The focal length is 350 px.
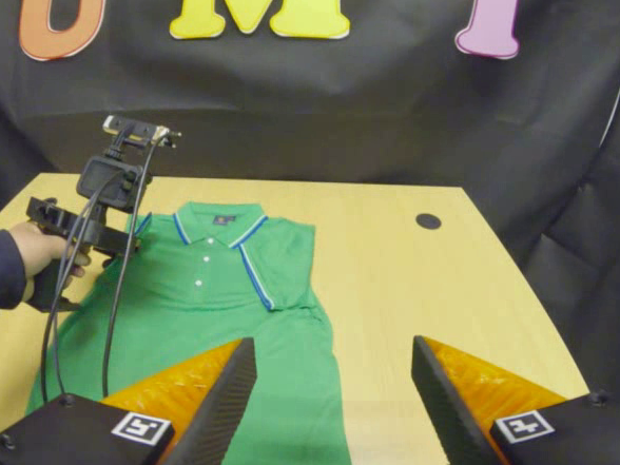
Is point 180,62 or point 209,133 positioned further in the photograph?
point 209,133

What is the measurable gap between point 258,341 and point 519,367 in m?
0.356

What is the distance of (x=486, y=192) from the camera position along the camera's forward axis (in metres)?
0.793

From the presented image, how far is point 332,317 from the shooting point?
458 mm

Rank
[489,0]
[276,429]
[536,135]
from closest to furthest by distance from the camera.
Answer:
[276,429], [489,0], [536,135]

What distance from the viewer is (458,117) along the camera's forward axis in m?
0.658

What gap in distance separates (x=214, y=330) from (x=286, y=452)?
0.665ft

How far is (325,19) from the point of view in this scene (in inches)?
20.56

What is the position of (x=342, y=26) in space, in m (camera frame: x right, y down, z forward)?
(0.056, -0.440, 0.532)

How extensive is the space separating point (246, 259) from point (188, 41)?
0.493 metres

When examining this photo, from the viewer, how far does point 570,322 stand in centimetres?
76.4

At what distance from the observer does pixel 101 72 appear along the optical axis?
54.8cm

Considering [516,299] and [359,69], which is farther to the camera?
[359,69]

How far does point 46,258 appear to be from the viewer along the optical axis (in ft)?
0.881

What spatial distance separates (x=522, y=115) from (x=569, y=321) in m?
0.701

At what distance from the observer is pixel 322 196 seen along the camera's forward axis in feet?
2.405

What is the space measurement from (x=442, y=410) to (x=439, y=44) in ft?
2.289

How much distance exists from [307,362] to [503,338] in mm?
282

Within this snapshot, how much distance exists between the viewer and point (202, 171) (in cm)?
74.8

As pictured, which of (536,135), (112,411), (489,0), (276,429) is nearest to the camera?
(112,411)

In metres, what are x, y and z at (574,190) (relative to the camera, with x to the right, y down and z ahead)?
(0.725, -0.111, 0.720)

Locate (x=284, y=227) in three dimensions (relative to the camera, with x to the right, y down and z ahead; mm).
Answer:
(-48, -11, 634)

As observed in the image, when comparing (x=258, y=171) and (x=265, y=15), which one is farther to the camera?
(x=258, y=171)
